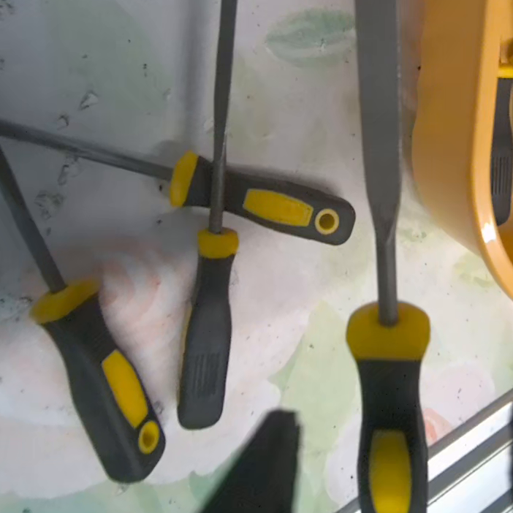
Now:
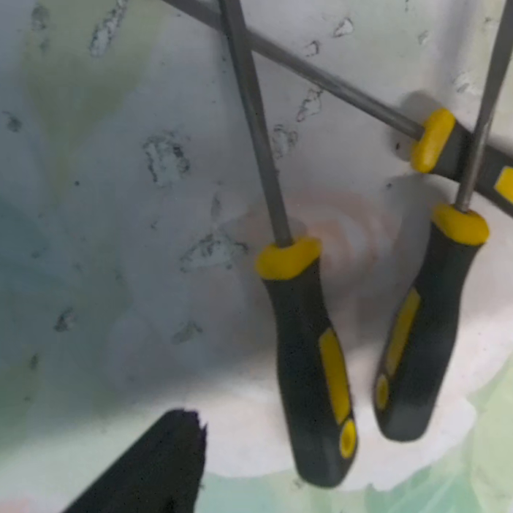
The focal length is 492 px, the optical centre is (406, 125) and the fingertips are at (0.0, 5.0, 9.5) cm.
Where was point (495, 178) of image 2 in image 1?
[242, 199]
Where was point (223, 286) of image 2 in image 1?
[14, 337]
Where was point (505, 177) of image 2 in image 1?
[250, 197]
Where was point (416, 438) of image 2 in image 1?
[213, 423]
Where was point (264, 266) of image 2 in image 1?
[37, 313]
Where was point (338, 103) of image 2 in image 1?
[91, 163]
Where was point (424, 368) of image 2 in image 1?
[204, 364]
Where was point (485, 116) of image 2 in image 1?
[218, 151]
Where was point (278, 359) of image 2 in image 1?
[70, 387]
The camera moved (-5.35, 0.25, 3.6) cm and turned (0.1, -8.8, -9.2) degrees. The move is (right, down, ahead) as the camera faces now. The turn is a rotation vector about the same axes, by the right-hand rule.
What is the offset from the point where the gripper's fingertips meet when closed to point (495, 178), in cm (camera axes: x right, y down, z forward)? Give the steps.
Match in image 1: (242, 199)
Lens distortion: small
With the camera's turn undone = (242, 199) rotated by (-0.1, 8.8, 9.2) degrees = (313, 177)
Parallax in x = 313 − 495 = -182 px
Pixels from centre = 313 − 406 = -93 px
Depth = (focal length × move right − pixels from centre × move ahead) / parallax = (492 × (-5.35) − (-93) × 3.6) / (-182) = (-2632.2 − (-334.8)) / (-182) = -2297.4 / (-182) = 12.6 cm
Right of the camera = (x − centre x) × depth / focal length = (495 − 406) × 12.6 / 492 = 2.3 cm
Down from the camera = (y − centre y) × depth / focal length = (178 − 125) × 12.6 / 492 = 1.4 cm
Offset = (right, down, depth) − fingertips = (2.3, 1.4, 12.6) − (0.0, 5.0, 9.5) = (2.3, -3.6, 3.1) cm
Would closing now pinch that exact spot? no
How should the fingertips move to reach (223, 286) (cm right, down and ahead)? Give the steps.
Match in image 1: (14, 337)
Lens distortion: small
With the camera's turn undone = (14, 337) rotated by (-0.1, 8.8, 9.2) degrees = (100, 263)
Parallax in x = 100 − 223 = -123 px
Pixels from centre = 100 − 406 = -306 px
Depth = (focal length × move right − pixels from centre × move ahead) / parallax = (492 × (-5.35) − (-306) × 3.6) / (-123) = (-2632.2 − (-1101.6)) / (-123) = -1530.6 / (-123) = 12.4 cm
Right of the camera ≈ -4.6 cm
Down from the camera ≈ 3.8 cm
Offset = (right, down, depth) − fingertips = (-4.6, 3.8, 12.4) − (0.0, 5.0, 9.5) = (-4.6, -1.2, 2.9) cm
Would closing now pinch that exact spot? no
